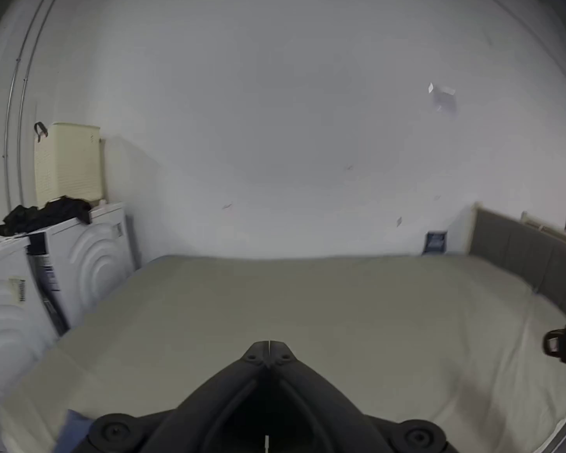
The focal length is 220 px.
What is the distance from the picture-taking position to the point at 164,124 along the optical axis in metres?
1.080

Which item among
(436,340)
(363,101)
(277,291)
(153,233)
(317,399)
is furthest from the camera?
(153,233)

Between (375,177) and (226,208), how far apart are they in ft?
2.726

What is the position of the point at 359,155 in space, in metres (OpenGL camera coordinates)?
(0.409, 0.386, -1.115)

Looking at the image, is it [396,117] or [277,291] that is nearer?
[277,291]

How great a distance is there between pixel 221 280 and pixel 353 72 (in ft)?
4.220

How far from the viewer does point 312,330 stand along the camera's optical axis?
598 millimetres

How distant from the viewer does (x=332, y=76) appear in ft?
3.365

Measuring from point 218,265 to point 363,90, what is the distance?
1229 mm

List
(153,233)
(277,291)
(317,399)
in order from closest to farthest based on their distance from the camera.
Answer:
(317,399)
(277,291)
(153,233)

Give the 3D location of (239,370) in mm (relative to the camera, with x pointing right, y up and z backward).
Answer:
(-17, -58, -75)

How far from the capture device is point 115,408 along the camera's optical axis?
0.847 ft

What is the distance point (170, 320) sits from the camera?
59.8cm

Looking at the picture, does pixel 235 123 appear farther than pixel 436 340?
Yes

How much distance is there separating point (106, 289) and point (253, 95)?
4.129ft

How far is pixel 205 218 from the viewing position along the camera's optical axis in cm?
119.2

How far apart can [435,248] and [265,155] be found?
1.200m

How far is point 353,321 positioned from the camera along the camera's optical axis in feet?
2.075

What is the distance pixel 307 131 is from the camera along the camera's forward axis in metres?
1.094

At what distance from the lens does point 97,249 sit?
0.799 meters

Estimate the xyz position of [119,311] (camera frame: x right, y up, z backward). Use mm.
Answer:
(-581, -290, -602)

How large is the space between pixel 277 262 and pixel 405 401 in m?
0.879

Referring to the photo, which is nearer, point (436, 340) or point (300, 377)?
point (300, 377)
